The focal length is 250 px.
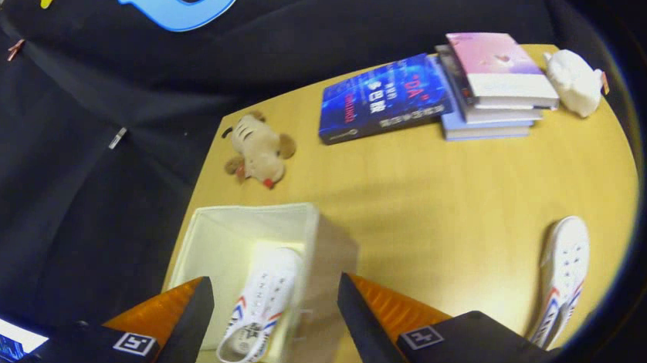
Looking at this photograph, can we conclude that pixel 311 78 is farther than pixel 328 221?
Yes

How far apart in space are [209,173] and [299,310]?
2.035 feet

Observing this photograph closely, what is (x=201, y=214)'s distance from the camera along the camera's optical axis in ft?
1.117

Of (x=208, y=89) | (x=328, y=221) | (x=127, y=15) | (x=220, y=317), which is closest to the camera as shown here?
(x=328, y=221)

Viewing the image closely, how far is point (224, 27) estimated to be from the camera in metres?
0.543

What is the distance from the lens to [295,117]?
0.641m

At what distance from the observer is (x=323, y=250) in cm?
25.2

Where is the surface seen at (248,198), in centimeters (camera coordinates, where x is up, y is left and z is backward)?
(-4.5, 16.9, -55.5)

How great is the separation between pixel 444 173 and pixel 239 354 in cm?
46.6

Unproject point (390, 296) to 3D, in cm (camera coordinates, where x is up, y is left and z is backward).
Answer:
(-6.9, -3.8, -11.9)

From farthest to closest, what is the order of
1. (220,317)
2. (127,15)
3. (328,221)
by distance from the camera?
1. (127,15)
2. (220,317)
3. (328,221)

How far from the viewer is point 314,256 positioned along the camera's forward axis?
9.08 inches

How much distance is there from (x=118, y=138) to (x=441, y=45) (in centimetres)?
124.3

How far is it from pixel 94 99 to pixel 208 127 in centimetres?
55.1

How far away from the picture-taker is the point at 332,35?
583mm

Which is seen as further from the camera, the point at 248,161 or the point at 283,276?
the point at 248,161

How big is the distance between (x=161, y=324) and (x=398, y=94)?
1.599 feet

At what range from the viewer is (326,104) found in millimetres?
543

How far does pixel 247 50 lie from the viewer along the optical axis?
24.62 inches

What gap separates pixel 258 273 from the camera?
0.398 metres

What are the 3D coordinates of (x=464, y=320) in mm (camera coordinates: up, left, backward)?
(-65, -63, -78)

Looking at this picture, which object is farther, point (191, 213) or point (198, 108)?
point (198, 108)

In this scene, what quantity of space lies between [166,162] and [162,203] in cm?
21.7
